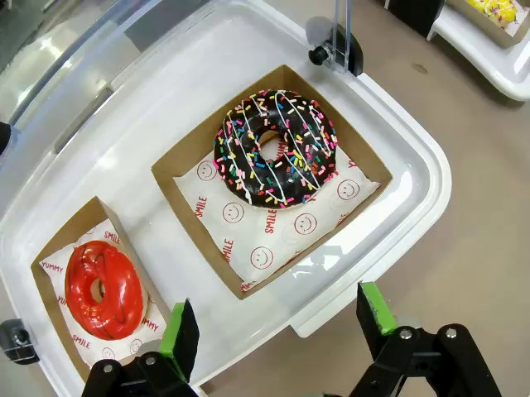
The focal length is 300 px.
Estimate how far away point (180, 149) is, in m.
0.237
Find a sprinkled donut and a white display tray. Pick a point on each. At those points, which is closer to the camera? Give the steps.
Sprinkled donut: pixel (282, 182), depth ≈ 21.1 cm
White display tray: pixel (192, 72), depth ≈ 27.9 cm
Compare the depths: 21.1 < 27.9
Answer: sprinkled donut
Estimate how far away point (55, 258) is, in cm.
26.1
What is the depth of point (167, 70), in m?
0.285
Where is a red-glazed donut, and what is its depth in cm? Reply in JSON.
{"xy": [113, 318], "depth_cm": 21.5}
